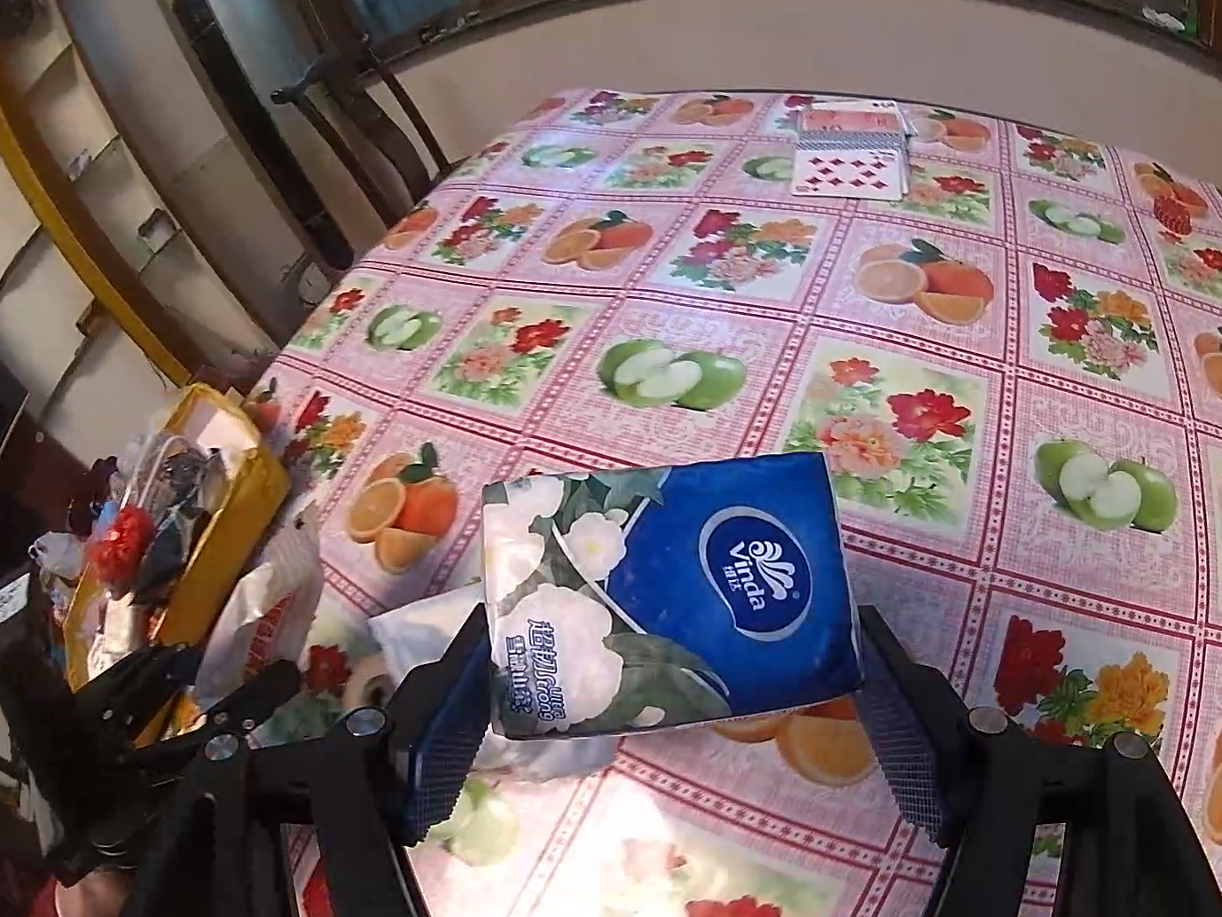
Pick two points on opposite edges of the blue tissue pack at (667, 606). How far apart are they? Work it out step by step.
Actual size ~ 5.0 cm
Endpoints: (655, 467), (678, 726)
Apparent size = sqrt((678 - 655)**2 + (726 - 467)**2) = 260 px
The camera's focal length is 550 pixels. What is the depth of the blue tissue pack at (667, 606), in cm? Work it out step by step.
Depth = focal length * actual size / apparent size = 550 * 5.0 / 260 = 10.6 cm
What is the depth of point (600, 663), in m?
0.093
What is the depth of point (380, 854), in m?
0.046
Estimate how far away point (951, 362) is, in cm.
26.6
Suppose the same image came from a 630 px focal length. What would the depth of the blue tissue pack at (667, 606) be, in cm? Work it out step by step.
Depth = focal length * actual size / apparent size = 630 * 5.0 / 260 = 12.1 cm
